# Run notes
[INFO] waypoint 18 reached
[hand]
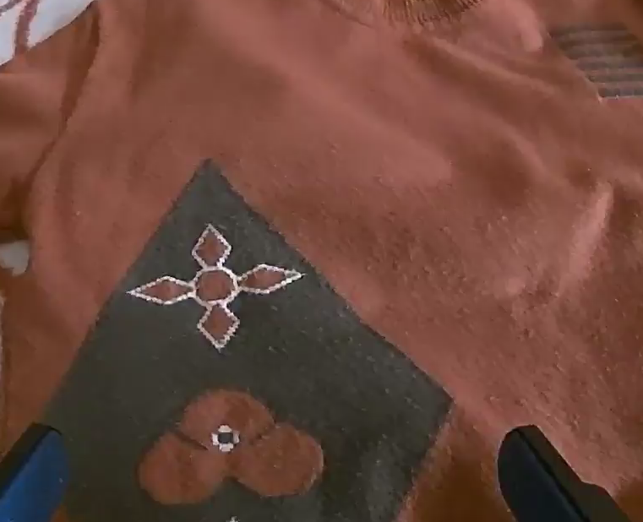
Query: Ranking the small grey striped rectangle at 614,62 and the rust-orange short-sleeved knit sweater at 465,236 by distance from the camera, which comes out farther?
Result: That's the small grey striped rectangle.
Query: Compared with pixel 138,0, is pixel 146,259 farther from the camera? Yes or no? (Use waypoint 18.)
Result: no
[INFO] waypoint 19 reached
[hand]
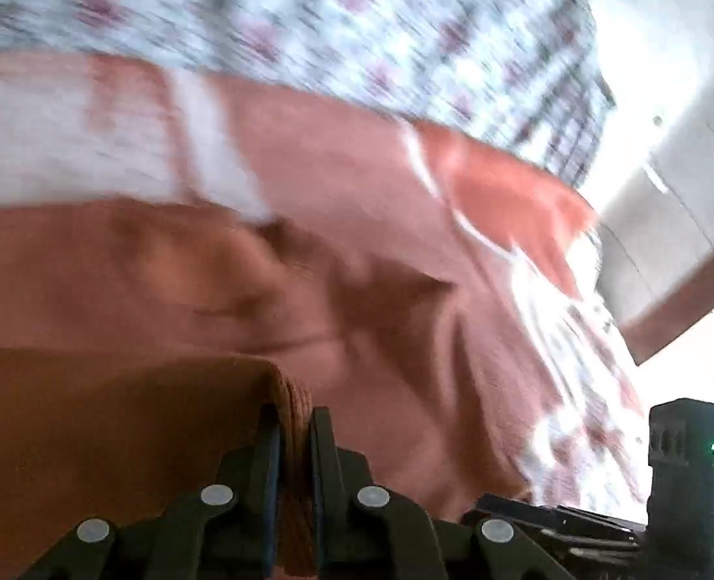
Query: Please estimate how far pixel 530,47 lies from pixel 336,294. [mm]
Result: I'd say 477 mm.
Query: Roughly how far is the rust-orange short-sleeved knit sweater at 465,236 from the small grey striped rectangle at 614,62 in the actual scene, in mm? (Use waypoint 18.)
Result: About 207 mm apart.
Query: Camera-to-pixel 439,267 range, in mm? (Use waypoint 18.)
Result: It's roughly 231 mm from the lens.
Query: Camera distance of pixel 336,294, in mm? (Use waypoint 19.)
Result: 343 mm or so.
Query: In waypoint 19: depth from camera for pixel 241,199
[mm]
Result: 332 mm.
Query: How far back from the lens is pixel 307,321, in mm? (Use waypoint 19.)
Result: The camera is 314 mm from pixel 307,321.
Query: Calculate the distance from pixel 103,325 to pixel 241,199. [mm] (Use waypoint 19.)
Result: Approximately 167 mm.
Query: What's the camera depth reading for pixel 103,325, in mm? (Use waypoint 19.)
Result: 210 mm or so.
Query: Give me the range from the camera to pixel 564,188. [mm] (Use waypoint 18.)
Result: Its depth is about 257 mm.
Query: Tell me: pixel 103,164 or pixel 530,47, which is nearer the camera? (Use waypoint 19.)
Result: Looks like pixel 103,164.
